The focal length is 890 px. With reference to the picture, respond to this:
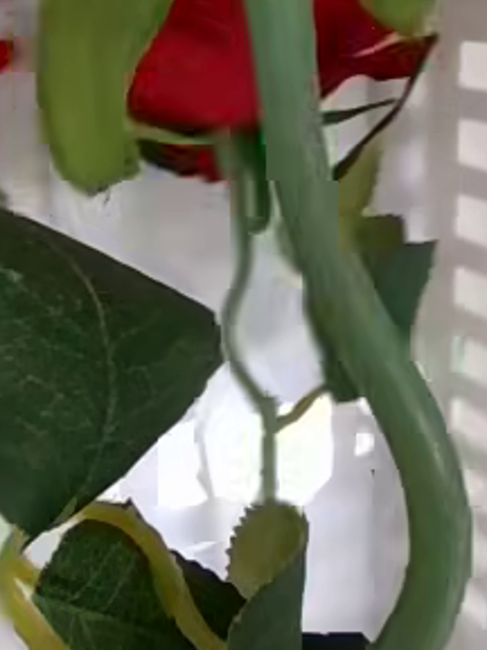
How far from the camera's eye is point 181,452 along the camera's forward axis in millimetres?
304

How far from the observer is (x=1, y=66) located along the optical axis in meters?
0.220

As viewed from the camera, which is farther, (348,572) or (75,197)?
(348,572)

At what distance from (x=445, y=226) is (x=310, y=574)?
14.2 centimetres

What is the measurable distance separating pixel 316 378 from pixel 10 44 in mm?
155

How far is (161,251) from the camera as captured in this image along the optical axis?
0.902ft

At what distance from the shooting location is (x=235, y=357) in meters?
0.296

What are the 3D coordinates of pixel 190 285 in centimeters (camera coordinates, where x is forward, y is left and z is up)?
(28.2, 1.7, 1.3)

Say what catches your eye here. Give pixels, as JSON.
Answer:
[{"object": "red flower stem", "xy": [348, 330]}]

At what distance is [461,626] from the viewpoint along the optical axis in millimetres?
356

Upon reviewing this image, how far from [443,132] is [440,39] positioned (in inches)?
1.20

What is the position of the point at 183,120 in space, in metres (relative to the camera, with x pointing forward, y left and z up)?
(0.211, 0.014, 0.050)

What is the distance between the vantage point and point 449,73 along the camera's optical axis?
279 millimetres

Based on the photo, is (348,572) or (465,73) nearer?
(465,73)

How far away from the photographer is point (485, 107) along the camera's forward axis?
0.269 metres

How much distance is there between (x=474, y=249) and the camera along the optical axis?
0.956ft

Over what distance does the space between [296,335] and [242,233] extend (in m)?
0.051
